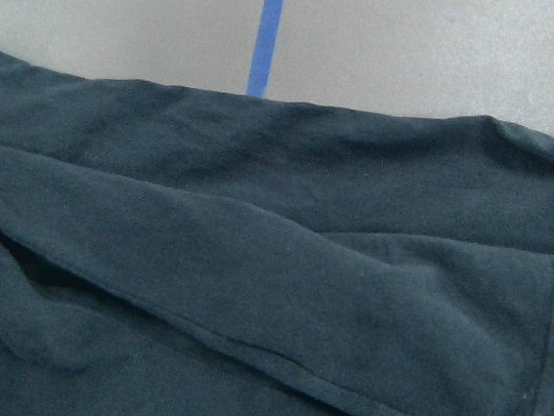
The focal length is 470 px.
Of the point at (553, 402) and the point at (265, 204), the camera is closer to the point at (553, 402).
The real-world distance between the point at (104, 330) and the point at (522, 309) is approximately 164 millimeters.
Measured in 3D, the distance from the point at (553, 402) to the point at (114, 274) is 173 millimeters.
The depth of the point at (114, 274) is 196 millimeters.
In the depth comparison of the point at (104, 330) and the point at (472, 25), the closer one is the point at (104, 330).
The vector from the point at (86, 318) to the point at (265, 204) has a length of 89 millimeters.
The depth of the point at (522, 309) is 175 millimeters.
The point at (86, 318) has a depth from the camera of 197 millimeters.
